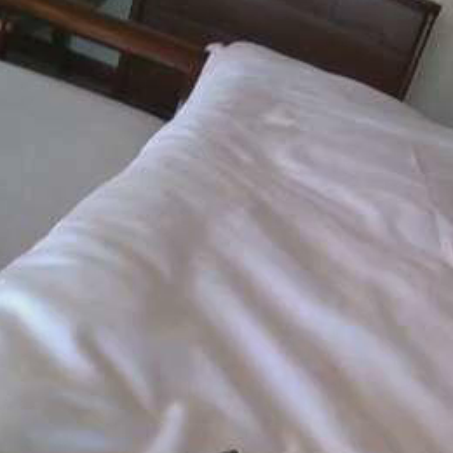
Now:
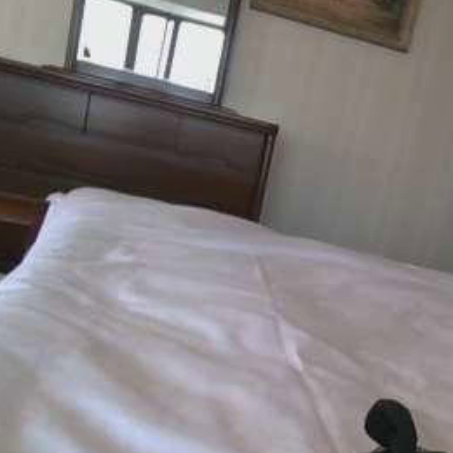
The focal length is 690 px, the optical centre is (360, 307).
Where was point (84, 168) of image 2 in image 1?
[240, 21]
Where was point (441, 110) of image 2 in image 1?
out of view
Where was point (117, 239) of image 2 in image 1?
[277, 101]
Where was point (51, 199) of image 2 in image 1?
[211, 49]
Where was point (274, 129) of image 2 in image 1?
[436, 8]
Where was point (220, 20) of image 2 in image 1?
out of view
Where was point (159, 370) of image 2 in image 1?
[319, 243]
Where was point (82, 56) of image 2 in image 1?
out of view
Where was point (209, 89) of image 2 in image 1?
out of view
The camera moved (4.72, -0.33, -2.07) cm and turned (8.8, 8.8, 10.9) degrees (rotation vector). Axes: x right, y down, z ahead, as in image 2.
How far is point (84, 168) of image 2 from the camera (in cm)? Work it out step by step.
Same point in image 1: (240, 21)
Lens distortion: small
Without the rotation = (240, 21) rotated by (-8.8, -8.8, -10.9) degrees = (93, 166)
Disparity in x = 93 - 84 = 9 px, too small to triangulate
Depth ≈ 276.3 cm
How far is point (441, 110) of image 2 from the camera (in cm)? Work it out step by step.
Same point in image 1: out of view, so can't triangulate
Depth ≈ 357.5 cm
